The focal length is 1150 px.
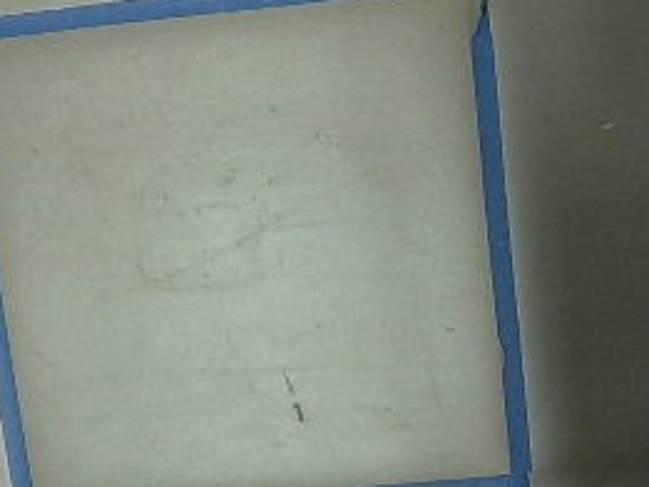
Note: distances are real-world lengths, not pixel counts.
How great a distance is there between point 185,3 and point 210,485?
23.1 cm

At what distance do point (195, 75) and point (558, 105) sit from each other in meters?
0.17

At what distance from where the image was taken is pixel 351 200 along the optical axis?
1.742 ft

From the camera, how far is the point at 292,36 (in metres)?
0.52

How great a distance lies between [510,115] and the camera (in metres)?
0.52

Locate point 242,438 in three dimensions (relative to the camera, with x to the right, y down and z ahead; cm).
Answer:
(-3.9, 9.4, 56.1)

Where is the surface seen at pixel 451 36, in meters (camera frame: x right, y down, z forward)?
(0.057, -0.093, 0.510)

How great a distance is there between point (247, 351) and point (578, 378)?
0.513 ft

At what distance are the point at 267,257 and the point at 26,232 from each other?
115 millimetres

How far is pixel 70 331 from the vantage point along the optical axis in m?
0.56

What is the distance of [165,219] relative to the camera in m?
0.54

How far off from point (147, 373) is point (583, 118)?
0.781 feet

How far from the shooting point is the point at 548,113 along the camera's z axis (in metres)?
0.51

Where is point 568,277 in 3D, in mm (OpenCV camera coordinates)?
(112, 16, 527)

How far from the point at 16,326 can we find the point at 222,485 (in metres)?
0.12

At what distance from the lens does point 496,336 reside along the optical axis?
1.759 ft

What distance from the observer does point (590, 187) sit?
517 millimetres

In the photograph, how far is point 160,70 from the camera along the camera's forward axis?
1.734ft
